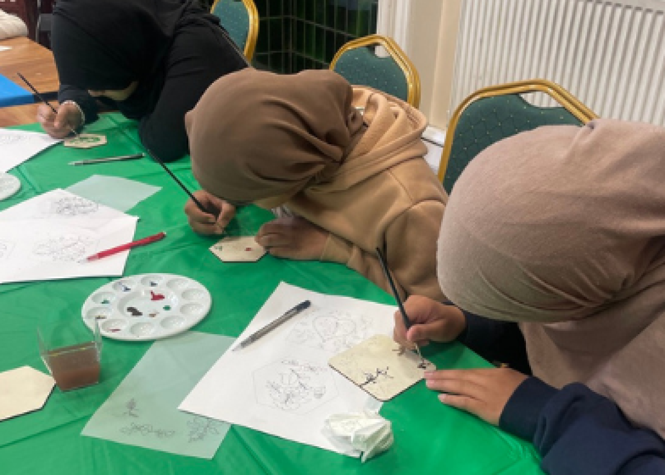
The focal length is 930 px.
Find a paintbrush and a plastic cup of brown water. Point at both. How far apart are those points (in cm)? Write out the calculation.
Paintbrush: at (396, 295), depth ≈ 111.4 cm
Plastic cup of brown water: at (70, 353), depth ≈ 103.3 cm
Gap in the image plane ≈ 37.3 cm
Depth gap = 111.4 - 103.3 = 8.1 cm
Straight-line distance = √(gap in the image plane² + depth gap²) = √(37.3² + 8.1²) = 38.2 cm
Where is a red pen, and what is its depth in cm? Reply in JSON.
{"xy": [125, 246], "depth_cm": 130.1}
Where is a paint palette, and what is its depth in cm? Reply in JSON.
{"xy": [146, 306], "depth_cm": 115.9}
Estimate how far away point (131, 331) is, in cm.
111.4
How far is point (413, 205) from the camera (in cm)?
124.0
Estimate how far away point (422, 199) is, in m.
1.248
